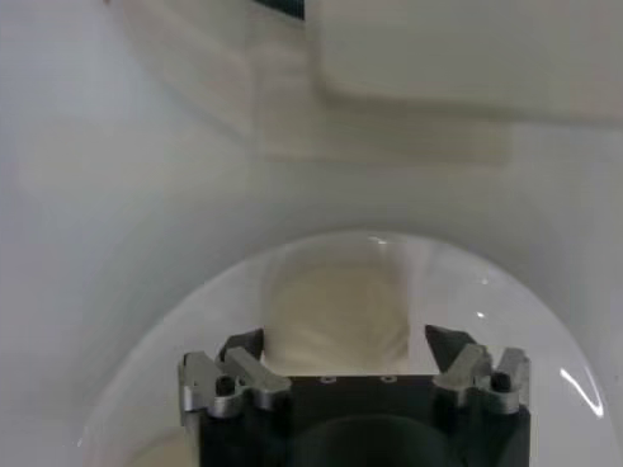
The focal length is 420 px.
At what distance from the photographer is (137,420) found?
215mm

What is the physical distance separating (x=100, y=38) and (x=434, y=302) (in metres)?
0.25

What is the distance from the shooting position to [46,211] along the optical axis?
0.771 feet

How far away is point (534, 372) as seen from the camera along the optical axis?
0.831 feet

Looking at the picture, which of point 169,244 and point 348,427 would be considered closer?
point 348,427

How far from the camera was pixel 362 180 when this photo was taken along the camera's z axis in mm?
260

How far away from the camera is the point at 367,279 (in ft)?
0.81

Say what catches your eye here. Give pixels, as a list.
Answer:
- baozi (336, 317)

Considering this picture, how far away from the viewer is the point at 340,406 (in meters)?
0.15

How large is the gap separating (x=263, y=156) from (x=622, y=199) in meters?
0.25

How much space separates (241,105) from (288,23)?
5.7cm

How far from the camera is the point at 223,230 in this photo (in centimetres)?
24.7

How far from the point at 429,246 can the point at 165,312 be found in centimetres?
15.5

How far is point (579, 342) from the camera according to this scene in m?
0.27

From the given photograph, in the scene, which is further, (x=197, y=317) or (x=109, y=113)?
(x=109, y=113)

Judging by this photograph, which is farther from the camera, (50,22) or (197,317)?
(50,22)

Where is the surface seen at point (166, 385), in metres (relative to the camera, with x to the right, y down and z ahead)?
(-0.075, 0.079, 0.219)

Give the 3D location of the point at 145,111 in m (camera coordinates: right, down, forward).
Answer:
(-0.096, -0.071, 0.246)
